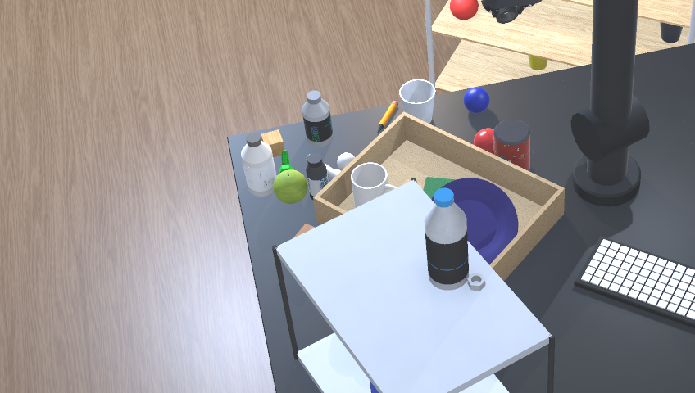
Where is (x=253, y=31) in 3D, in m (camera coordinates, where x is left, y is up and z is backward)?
(0.301, 0.529, -4.404)

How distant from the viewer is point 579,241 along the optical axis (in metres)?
2.712

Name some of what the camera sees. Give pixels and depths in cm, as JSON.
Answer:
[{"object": "block", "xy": [274, 142], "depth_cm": 292.7}, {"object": "can", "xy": [513, 142], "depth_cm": 276.2}]

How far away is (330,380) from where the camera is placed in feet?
8.263

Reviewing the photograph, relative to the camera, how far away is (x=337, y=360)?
2547mm

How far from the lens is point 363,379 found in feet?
8.245

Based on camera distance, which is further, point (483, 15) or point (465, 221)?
point (483, 15)

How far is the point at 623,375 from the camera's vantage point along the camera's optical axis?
97.92 inches

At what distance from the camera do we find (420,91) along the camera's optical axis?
2.974m

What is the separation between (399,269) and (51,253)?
1786 mm

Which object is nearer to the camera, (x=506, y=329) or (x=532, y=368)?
(x=506, y=329)

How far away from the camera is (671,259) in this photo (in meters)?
2.644

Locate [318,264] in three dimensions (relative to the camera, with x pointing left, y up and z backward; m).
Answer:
(0.049, -0.114, -2.315)

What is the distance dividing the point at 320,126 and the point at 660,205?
72.3cm

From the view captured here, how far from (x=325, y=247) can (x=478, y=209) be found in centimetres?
50.0

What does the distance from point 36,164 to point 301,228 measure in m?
1.524

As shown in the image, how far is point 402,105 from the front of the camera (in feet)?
9.669

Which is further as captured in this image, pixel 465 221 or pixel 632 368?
pixel 632 368
